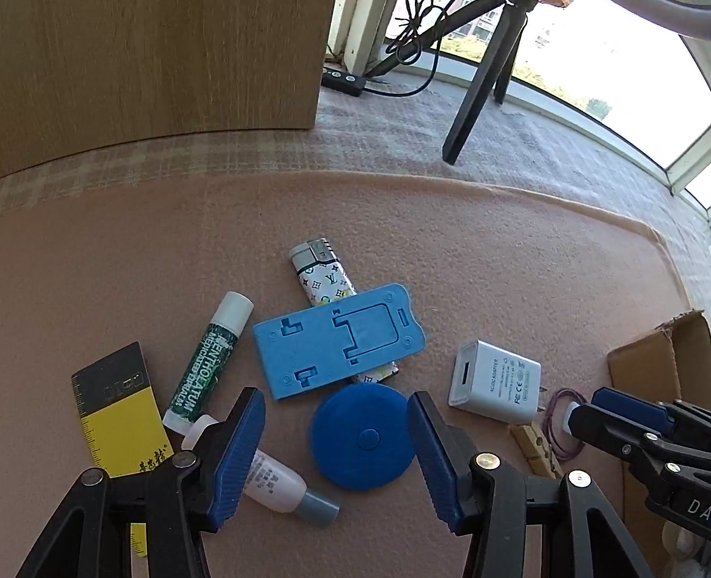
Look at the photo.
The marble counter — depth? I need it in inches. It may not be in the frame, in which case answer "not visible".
not visible
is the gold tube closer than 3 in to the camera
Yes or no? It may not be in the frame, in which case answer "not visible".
not visible
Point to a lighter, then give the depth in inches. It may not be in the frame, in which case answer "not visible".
(321, 270), 6.7 in
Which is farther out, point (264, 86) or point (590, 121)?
Point (590, 121)
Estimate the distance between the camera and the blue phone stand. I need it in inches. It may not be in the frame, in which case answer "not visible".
5.9 in
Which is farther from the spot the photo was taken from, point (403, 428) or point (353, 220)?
Point (353, 220)
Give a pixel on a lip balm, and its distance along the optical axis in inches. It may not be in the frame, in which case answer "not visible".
(210, 361), 5.2 in
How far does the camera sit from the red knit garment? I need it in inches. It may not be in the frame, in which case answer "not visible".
not visible
